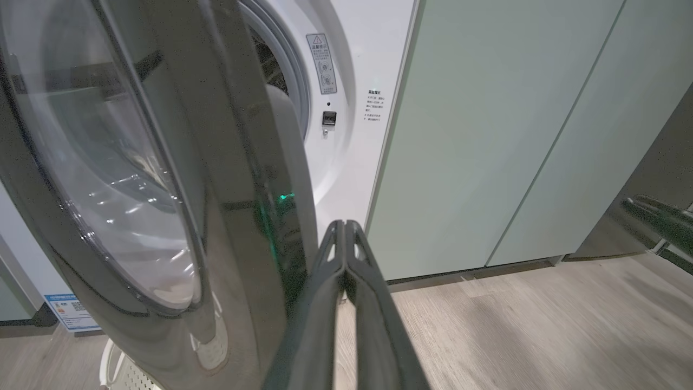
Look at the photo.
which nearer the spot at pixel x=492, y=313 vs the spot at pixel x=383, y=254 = the spot at pixel x=383, y=254
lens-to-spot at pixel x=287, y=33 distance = 0.337 meters
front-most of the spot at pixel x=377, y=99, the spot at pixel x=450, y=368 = the spot at pixel x=377, y=99
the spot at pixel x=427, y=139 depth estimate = 0.467 meters
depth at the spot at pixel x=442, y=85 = 0.416 meters
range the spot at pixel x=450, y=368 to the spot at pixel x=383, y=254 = 0.298 meters
